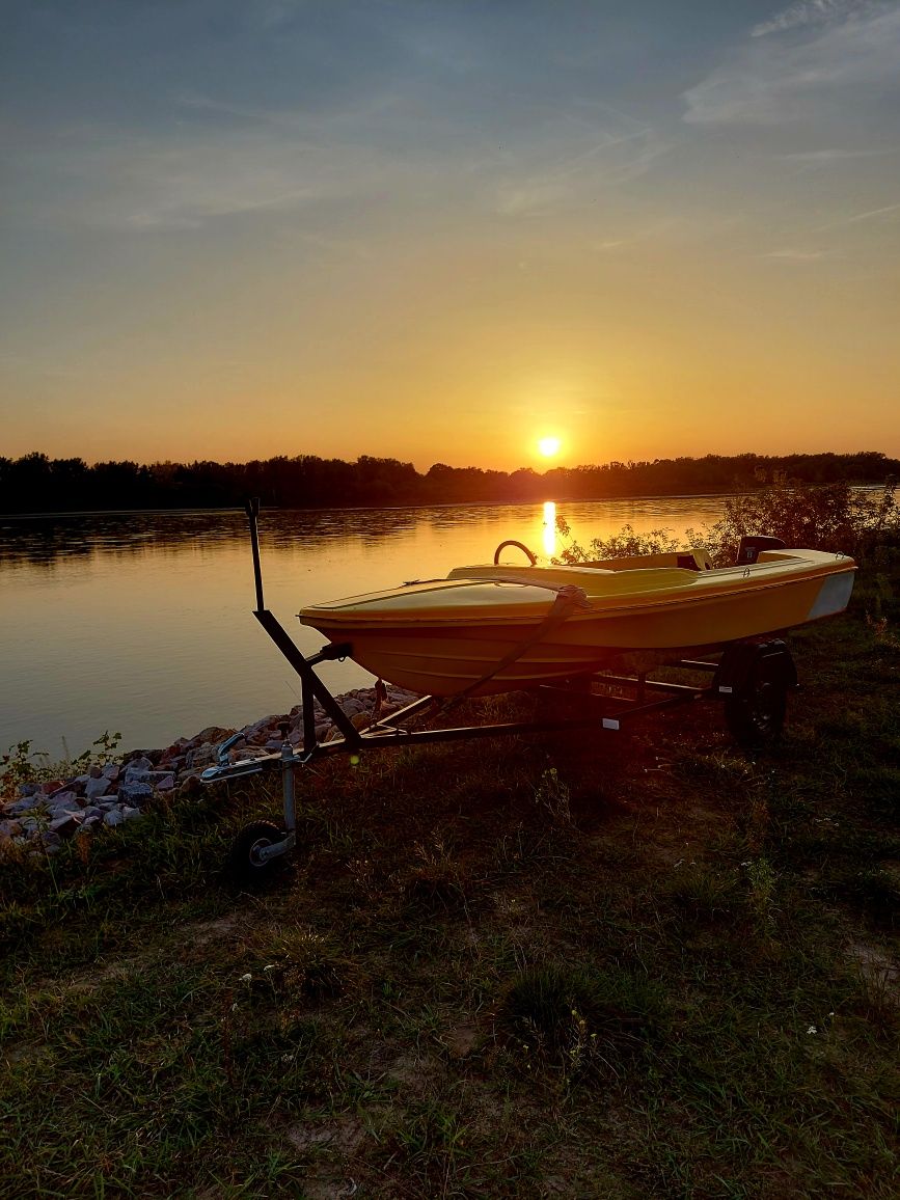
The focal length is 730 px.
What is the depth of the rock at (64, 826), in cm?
502.3
